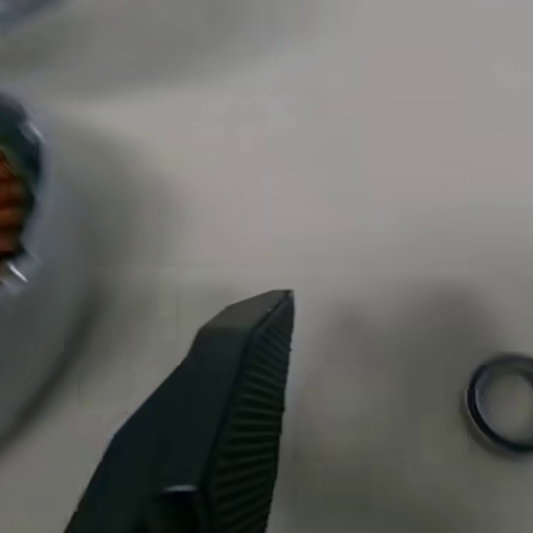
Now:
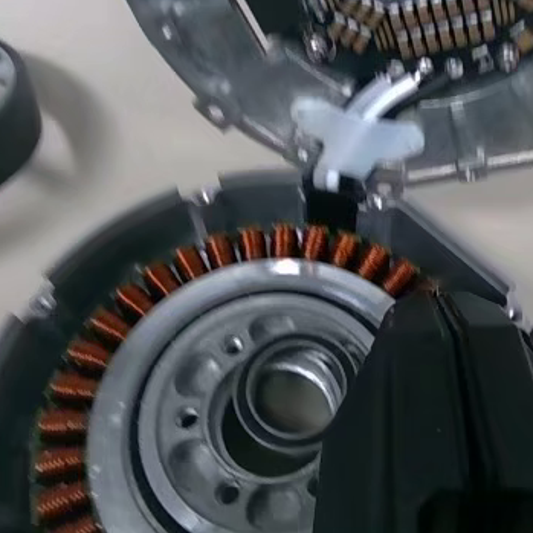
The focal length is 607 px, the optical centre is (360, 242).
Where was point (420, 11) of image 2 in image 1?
out of view
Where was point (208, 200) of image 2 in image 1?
out of view
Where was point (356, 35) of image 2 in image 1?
out of view
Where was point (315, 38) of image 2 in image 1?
out of view
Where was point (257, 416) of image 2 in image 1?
out of view
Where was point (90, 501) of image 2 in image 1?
out of view
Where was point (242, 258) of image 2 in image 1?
out of view
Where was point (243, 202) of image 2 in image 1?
out of view
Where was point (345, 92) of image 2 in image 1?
out of view
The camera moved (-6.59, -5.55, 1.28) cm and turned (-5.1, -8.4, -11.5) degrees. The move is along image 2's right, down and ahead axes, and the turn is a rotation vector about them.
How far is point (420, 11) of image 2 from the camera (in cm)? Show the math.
In image 1: out of view, so can't triangulate
Depth by eye ~ 9.6 cm
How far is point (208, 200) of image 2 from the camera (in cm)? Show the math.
In image 1: out of view, so can't triangulate
Depth by eye ~ 11.7 cm
